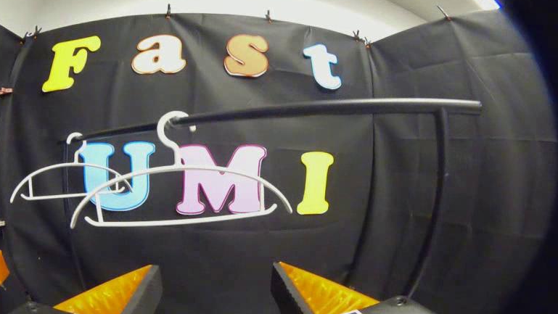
**Question:** Checking: how far is the spot at pixel (251, 3) from my camera right now?
**Answer:** 1079 mm

**Question:** What is the distance between the camera and the spot at pixel (138, 208)?
**Answer:** 709 mm

**Question:** Estimate the camera's range to the spot at pixel (400, 130).
**Answer:** 1039 mm

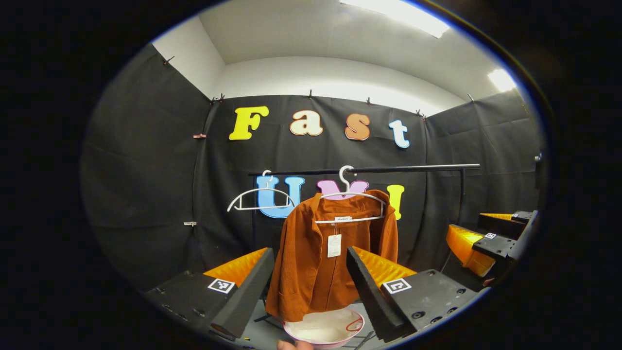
**Question:** Checking: how far is the spot at pixel (302, 81) from my camera right now?
**Answer:** 1151 mm

**Question:** What is the distance between the camera and the spot at pixel (300, 92)?
**Answer:** 1134 mm

**Question:** Estimate the camera's range to the spot at pixel (296, 77).
**Answer:** 1153 mm

